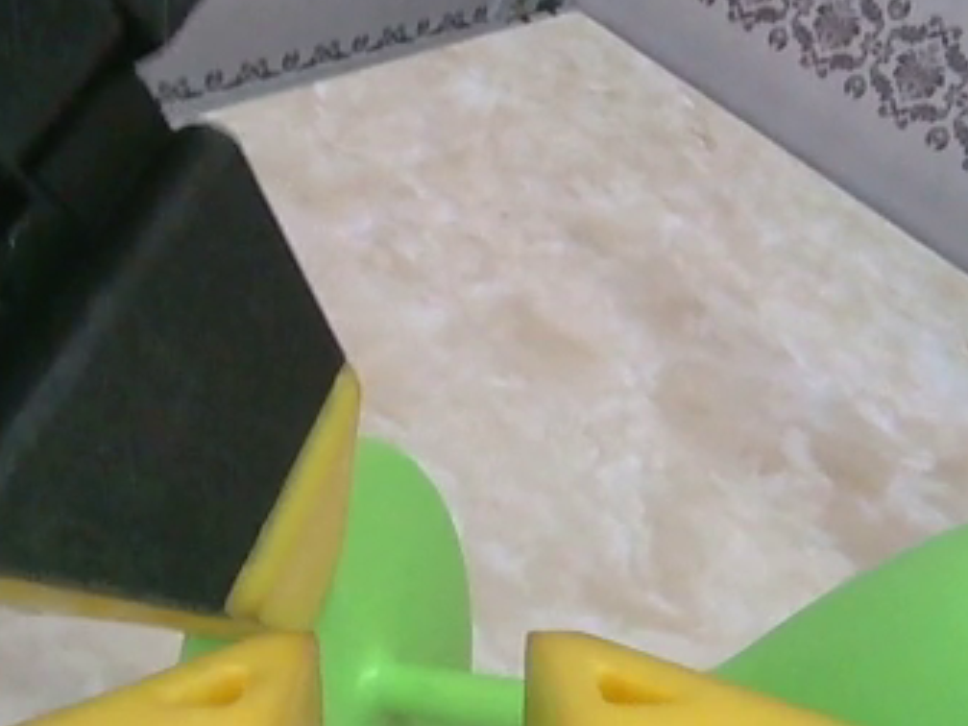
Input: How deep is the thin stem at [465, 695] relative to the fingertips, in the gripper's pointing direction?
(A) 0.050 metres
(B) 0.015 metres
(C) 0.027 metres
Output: (A) 0.050 metres
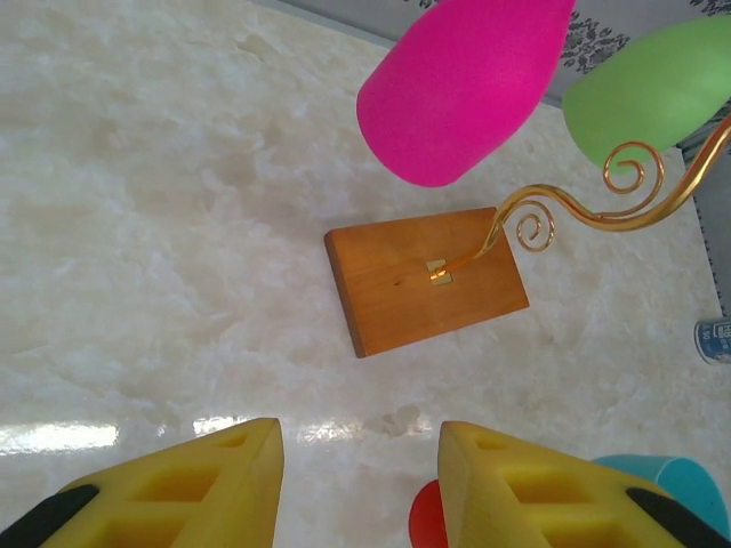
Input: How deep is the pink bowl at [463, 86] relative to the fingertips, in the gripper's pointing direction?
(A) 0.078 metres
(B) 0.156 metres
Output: (B) 0.156 metres
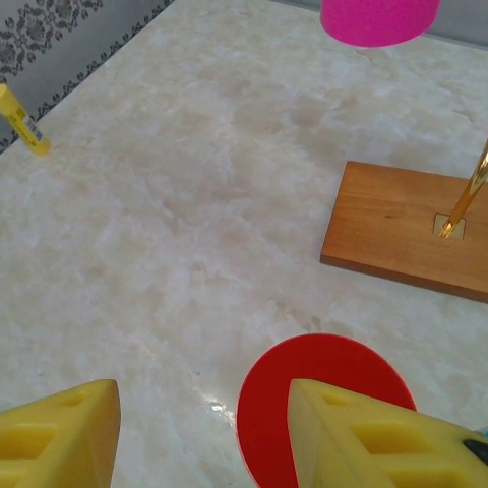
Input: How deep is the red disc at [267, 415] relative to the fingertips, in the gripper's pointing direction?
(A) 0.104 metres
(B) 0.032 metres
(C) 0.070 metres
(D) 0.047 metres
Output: (C) 0.070 metres
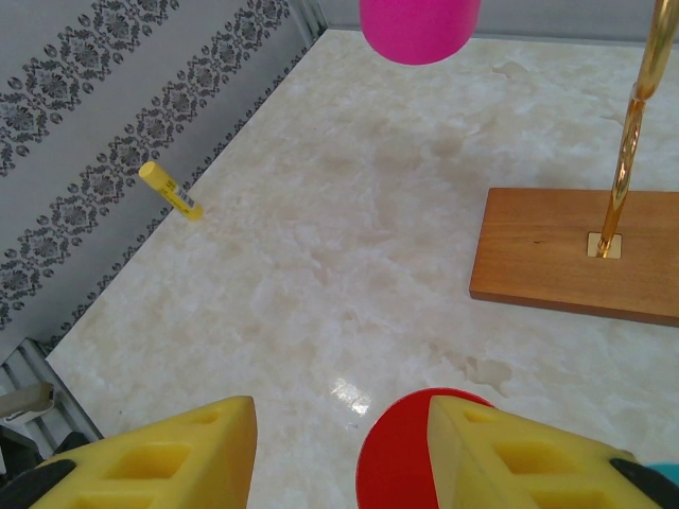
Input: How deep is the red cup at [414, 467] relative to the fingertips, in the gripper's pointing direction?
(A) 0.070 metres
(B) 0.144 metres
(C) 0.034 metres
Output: (A) 0.070 metres
